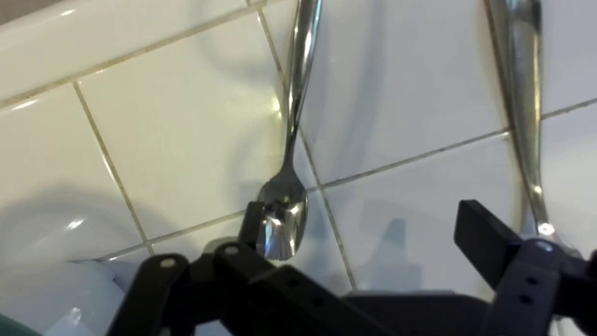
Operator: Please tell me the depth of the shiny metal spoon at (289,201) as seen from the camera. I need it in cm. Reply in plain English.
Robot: The camera sees the shiny metal spoon at (289,201) at a depth of 20.5 cm.
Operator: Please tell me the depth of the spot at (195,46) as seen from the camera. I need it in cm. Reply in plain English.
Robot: The camera sees the spot at (195,46) at a depth of 19.6 cm.
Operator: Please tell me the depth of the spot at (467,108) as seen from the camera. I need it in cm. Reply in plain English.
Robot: The camera sees the spot at (467,108) at a depth of 19.7 cm.
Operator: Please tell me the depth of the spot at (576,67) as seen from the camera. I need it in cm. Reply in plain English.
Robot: The camera sees the spot at (576,67) at a depth of 19.0 cm.
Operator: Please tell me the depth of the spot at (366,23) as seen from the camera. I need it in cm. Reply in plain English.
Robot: The camera sees the spot at (366,23) at a depth of 19.0 cm.
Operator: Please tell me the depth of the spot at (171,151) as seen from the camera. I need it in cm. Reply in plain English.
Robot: The camera sees the spot at (171,151) at a depth of 20.9 cm.
